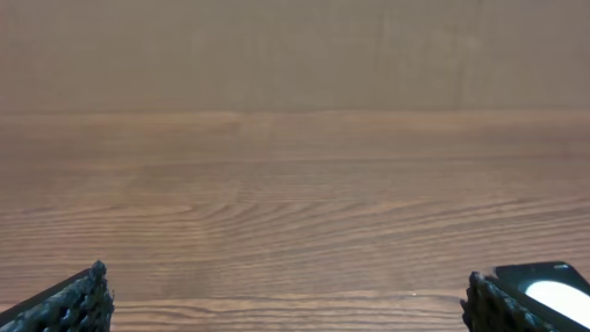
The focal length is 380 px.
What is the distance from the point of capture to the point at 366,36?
57.1cm

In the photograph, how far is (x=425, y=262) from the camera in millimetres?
334

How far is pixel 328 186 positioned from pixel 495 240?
17.6 cm

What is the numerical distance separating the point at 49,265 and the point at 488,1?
644 mm

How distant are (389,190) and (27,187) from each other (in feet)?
1.350

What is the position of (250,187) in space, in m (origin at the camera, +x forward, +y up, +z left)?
(0.429, -0.024, 0.051)

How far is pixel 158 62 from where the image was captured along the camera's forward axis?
571 millimetres

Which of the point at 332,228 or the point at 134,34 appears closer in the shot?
the point at 332,228

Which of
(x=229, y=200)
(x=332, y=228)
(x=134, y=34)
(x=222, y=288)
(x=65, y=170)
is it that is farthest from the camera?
(x=134, y=34)

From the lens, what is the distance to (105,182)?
17.15 inches

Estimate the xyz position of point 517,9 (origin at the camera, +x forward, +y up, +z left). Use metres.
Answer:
(0.563, 0.237, -0.337)

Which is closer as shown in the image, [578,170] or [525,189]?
[525,189]

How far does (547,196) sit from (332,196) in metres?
0.240

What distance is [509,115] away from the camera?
61.1 centimetres

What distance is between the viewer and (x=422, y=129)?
561 mm

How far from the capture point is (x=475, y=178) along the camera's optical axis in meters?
0.451

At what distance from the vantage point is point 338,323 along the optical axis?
0.924 feet

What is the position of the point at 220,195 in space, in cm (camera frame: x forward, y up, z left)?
(41.5, -3.2, 8.2)

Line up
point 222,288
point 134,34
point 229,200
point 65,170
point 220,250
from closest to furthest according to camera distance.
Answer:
point 222,288, point 220,250, point 229,200, point 65,170, point 134,34

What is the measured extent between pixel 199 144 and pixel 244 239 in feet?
0.670

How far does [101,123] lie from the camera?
1.874ft

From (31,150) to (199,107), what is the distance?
0.780 ft

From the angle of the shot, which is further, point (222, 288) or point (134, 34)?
point (134, 34)
